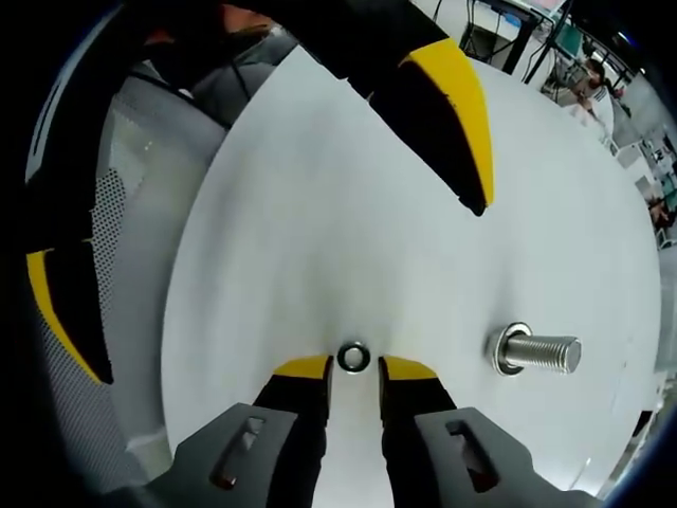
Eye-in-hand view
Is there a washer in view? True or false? True
